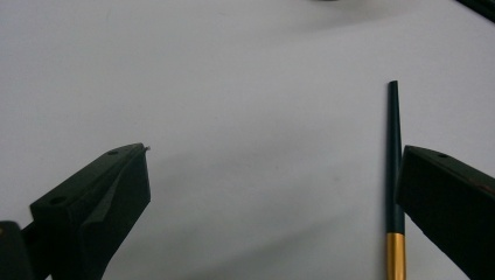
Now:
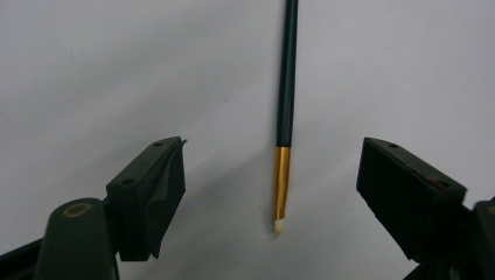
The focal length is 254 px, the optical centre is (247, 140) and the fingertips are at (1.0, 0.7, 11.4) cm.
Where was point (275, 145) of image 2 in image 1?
[386, 232]
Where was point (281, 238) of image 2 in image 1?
out of view
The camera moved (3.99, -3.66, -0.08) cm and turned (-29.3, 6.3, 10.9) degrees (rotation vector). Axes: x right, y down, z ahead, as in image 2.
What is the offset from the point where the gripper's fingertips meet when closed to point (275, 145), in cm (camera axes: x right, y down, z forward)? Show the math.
Match in image 1: (386, 232)
Lens distortion: small
With the camera's turn undone = (386, 232) rotated by (29.3, -6.3, -10.9) degrees = (350, 74)
Parallax in x = 350 − 275 = 75 px
Pixels from centre = 350 − 247 = 103 px
Depth = (focal length × move right − pixels from centre × move ahead) ÷ parallax = (254 × 3.99 − 103 × (-0.08)) ÷ 75 = (1013.46 − (-8.24)) ÷ 75 = 1021.7 ÷ 75 = 13.6 cm
Right of the camera = (x − centre x) × depth ÷ focal length = (275 − 247) × 13.6 ÷ 254 = 1.5 cm
Down from the camera = (y − centre y) × depth ÷ focal length = (145 − 140) × 13.6 ÷ 254 = 0.3 cm
From the fingertips = (right, down, depth) − fingertips = (1.5, 0.3, 13.6) − (1.0, 0.7, 11.4) = (0.5, -0.4, 2.2) cm
If I closed now, would that point be between the fingertips? no
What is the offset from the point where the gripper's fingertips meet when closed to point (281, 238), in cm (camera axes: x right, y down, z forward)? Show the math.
Match in image 1: out of view, so can't triangulate
Depth ≈ 12.8 cm
Right of the camera = (x − centre x) × depth ÷ focal length = (281 − 247) × 12.8 ÷ 254 = 1.7 cm
Down from the camera = (y − centre y) × depth ÷ focal length = (238 − 140) × 12.8 ÷ 254 = 4.9 cm
From the fingertips = (right, down, depth) − fingertips = (1.7, 4.9, 12.8) − (1.0, 0.7, 11.4) = (0.7, 4.2, 1.4) cm
If I closed now, would that point be between the fingertips? no
